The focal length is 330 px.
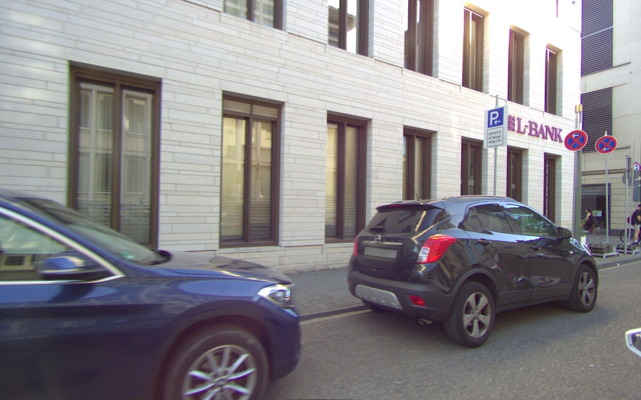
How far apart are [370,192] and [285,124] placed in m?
2.72

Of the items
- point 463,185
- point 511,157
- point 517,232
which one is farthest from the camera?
point 511,157

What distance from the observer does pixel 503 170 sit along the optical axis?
37.1ft

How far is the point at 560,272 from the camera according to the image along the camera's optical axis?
4564mm

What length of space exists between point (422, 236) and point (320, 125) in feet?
15.3

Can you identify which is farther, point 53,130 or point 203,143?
point 203,143

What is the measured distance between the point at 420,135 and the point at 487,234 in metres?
6.35

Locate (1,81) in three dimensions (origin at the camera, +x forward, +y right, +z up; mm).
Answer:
(4803, -4695, 1698)

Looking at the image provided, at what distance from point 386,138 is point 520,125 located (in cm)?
639

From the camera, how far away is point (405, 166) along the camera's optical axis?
374 inches

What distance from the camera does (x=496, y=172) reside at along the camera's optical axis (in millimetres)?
11017

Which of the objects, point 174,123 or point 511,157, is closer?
point 174,123

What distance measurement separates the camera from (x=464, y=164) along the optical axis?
10.7 meters

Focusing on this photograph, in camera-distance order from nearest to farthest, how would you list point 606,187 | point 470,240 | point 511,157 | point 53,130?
point 470,240 → point 53,130 → point 511,157 → point 606,187

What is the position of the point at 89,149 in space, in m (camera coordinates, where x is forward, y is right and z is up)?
(5.89, -4.19, 0.92)

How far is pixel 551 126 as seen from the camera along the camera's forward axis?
12.9m

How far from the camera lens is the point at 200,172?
6230mm

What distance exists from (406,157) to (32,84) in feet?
26.9

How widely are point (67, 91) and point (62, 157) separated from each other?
1.07 m

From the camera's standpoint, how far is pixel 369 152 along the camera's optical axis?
27.6 ft

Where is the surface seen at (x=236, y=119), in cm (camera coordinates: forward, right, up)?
(699, -185, 169)

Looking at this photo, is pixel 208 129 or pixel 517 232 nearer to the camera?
pixel 517 232

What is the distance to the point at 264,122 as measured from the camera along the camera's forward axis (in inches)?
290
